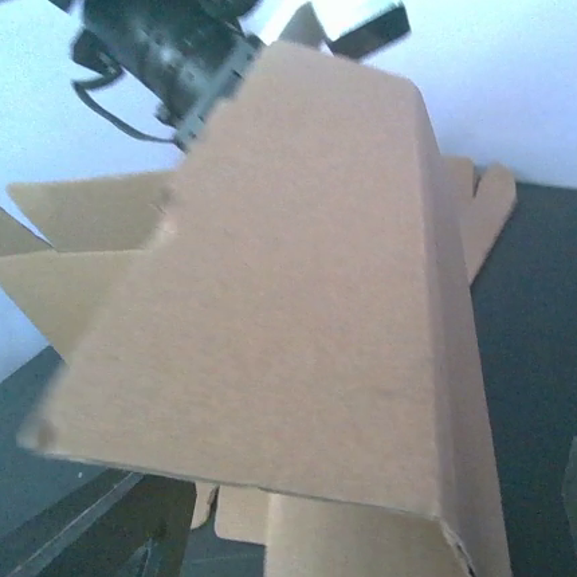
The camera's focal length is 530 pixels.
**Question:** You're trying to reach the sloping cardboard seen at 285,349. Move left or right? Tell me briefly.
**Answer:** Confirmed: left.

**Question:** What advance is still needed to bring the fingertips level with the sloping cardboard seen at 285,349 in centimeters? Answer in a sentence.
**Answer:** The sloping cardboard seen at 285,349 is 0.8 centimeters ahead.

